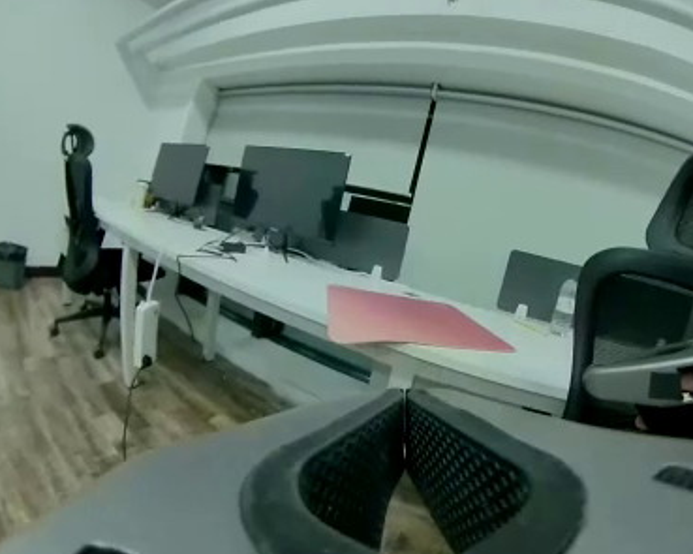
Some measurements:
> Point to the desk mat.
410,322
